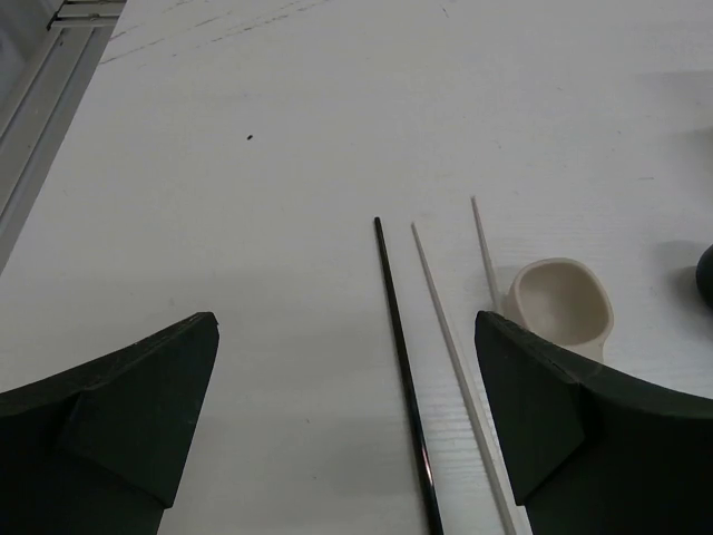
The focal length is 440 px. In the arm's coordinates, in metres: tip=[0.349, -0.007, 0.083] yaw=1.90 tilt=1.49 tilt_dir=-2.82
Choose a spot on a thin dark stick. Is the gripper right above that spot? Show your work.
Thin dark stick: at (409, 392)
Going straight down, the gripper lands at: (349, 392)
Gap right in the picture ≈ 0.028 m
Gap up in the picture ≈ -0.001 m
Picture right, in the arm's axes = (cos(yaw), sin(yaw)) = (cos(1.90), sin(1.90)) = (-0.323, 0.946)
Picture up, in the arm's axes = (-sin(yaw), cos(yaw)) = (-0.946, -0.323)
Move = gap right · picture right + gap up · picture up = 0.028 · (-0.323, 0.946) + (-0.001) · (-0.946, -0.323) = (-0.008, 0.027) m
New position = tip + move = (0.349, -0.007) + (-0.008, 0.027) = (0.341, 0.020) m
Distance to move = √((-0.008)² + 0.027²) = 0.028 m
Lined up (within 0.02 m)? 0.028 ≥ 0.02, so no
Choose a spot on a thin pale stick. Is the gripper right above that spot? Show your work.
Thin pale stick: at (496, 473)
Going straight down, the gripper lands at: (349, 392)
Gap right in the picture ≈ 0.064 m
Gap up in the picture ≈ -0.037 m
Picture right, in the arm's axes = (cos(yaw), sin(yaw)) = (cos(1.90), sin(1.90)) = (-0.323, 0.946)
Picture up, in the arm's axes = (-sin(yaw), cos(yaw)) = (-0.946, -0.323)
Move = gap right · picture right + gap up · picture up = 0.064 · (-0.323, 0.946) + (-0.037) · (-0.946, -0.323) = (0.014, 0.072) m
New position = tip + move = (0.349, -0.007) + (0.014, 0.072) = (0.363, 0.065) m
Distance to move = √(0.014² + 0.072²) = 0.073 m
Lined up (within 0.02 m)? 0.073 ≥ 0.02, so no
